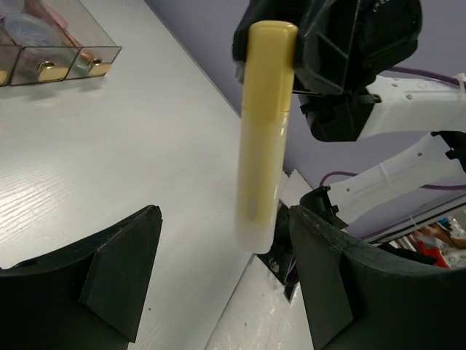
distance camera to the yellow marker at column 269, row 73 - 13.0 centimetres
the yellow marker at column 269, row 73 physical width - 2.3 centimetres
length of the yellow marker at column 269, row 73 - 11.8 centimetres
